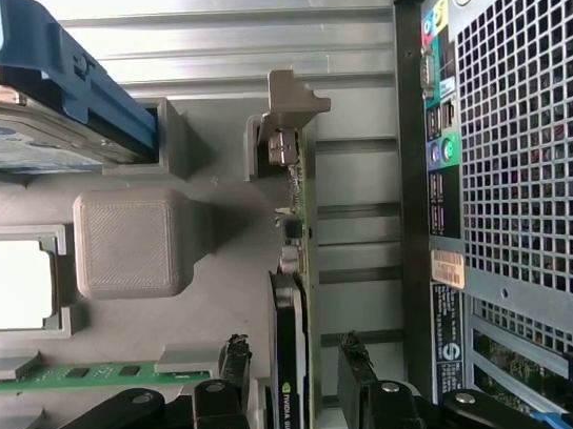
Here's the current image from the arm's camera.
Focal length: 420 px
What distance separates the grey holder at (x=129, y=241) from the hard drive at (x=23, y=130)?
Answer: 0.059 m
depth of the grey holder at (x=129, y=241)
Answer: 0.106 m
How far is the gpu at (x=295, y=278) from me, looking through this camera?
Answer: 0.179 m
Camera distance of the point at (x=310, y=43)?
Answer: 0.255 m
